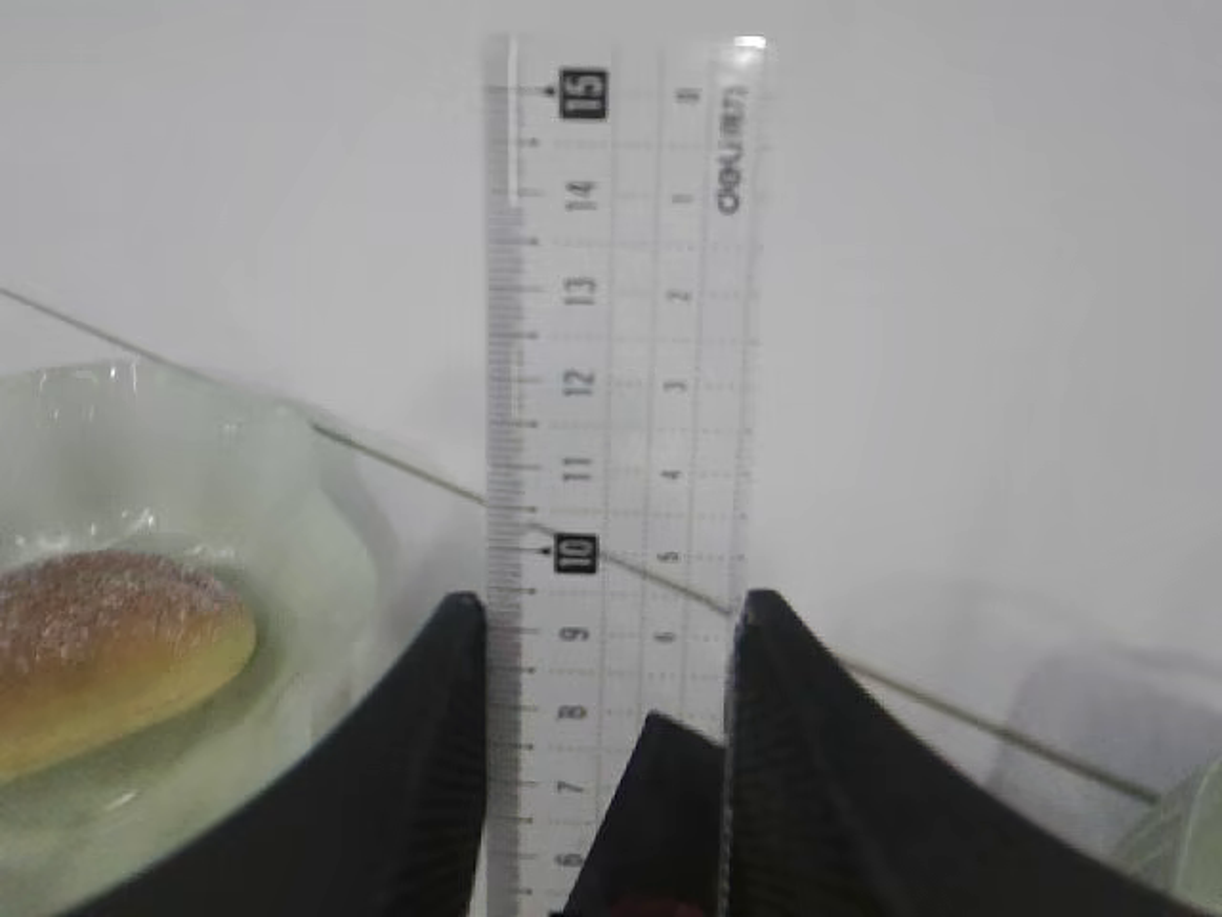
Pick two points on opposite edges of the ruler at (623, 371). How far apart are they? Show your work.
True size ≈ 8.8 cm
Opposite edges: (620, 771), (626, 47)
Size in pixels = sqrt((626 - 620)^2 + (771 - 47)^2) = 724 px
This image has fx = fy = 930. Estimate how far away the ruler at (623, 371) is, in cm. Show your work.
Depth = focal length * true size / size in pixels = 930 * 8.8 / 724 = 11.3 cm
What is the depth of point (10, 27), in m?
0.59
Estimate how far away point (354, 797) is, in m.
0.07
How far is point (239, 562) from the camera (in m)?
0.37
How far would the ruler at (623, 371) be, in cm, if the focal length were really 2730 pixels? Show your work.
Depth = focal length * true size / size in pixels = 2730 * 8.8 / 724 = 33.2 cm
